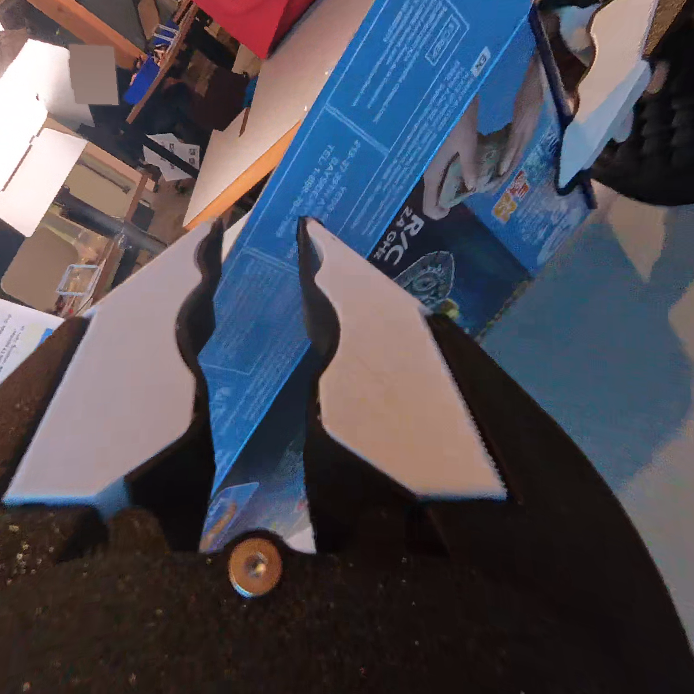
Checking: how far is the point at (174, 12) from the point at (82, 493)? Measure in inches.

It's about 174.5 inches.

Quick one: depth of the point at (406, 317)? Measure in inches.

It's 3.9 inches away.

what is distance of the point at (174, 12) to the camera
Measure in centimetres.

About 324.2 centimetres from the camera.

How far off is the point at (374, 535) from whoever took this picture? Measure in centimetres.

6.4 centimetres or so.

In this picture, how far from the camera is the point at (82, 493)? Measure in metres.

The depth is 0.062 metres.

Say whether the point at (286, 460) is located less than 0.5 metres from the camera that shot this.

Yes

